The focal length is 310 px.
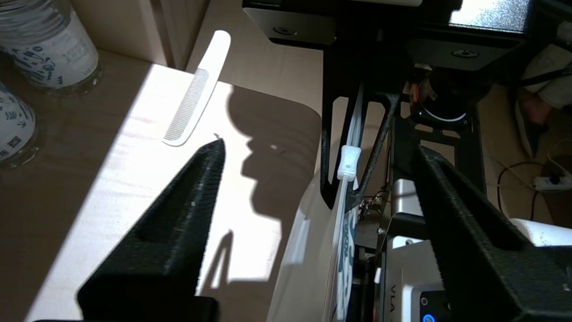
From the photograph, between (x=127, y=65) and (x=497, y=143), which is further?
(x=497, y=143)

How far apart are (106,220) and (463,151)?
19.90 inches

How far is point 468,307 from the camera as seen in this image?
78 millimetres

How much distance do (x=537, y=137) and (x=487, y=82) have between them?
1.30m

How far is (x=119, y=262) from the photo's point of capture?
0.219ft

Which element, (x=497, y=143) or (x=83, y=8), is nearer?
(x=83, y=8)

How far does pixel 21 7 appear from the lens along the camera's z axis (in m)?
0.23

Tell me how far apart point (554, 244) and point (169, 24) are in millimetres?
375

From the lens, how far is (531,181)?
4.444ft

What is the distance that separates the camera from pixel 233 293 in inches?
10.97

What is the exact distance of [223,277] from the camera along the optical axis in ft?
0.93

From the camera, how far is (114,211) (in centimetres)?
29.1

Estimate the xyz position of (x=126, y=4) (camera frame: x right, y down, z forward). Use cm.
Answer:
(-14.3, -14.1, 28.1)

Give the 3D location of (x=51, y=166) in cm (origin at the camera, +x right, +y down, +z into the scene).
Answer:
(-22.1, 0.6, 29.7)

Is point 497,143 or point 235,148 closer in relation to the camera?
point 235,148

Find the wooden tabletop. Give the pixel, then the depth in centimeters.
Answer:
[106, 186], 29.8 centimeters

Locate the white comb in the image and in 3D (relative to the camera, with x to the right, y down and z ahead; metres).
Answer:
(195, 93), at (-0.101, -0.075, 0.351)

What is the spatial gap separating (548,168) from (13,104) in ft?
6.02

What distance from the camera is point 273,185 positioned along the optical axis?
1.067 ft
